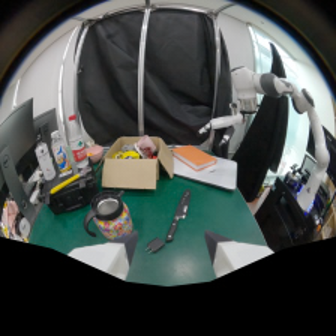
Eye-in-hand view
d(the patterned mug located at (x=111, y=216), the black case located at (x=72, y=195))	23.9 centimetres
the black case located at (x=72, y=195) or the point at (x=74, y=243) farther away	The black case located at (x=72, y=195)
the cardboard box located at (x=135, y=165) depth from viewpoint	53.0 centimetres
the patterned mug located at (x=111, y=216) range from camera	30.1 centimetres
